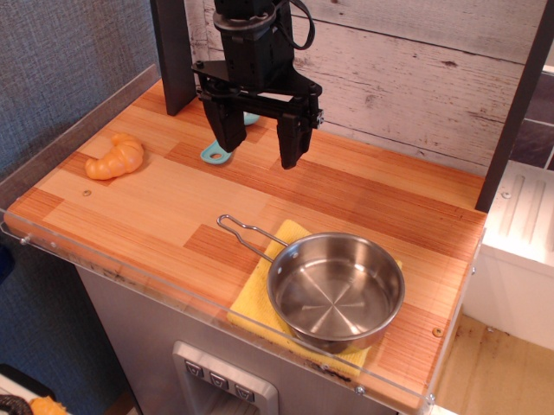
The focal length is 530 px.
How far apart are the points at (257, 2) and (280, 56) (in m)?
0.05
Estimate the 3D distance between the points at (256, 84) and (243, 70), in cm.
1.2
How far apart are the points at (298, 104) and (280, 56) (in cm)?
3.6
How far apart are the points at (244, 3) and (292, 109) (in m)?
0.07
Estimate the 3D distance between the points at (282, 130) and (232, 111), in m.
0.06
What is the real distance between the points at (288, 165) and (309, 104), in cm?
5.3
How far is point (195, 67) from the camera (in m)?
0.38
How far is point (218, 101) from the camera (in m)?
0.38
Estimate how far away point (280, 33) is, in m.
0.35
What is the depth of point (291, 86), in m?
0.35
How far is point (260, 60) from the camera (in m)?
0.34
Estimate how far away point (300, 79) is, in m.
0.35
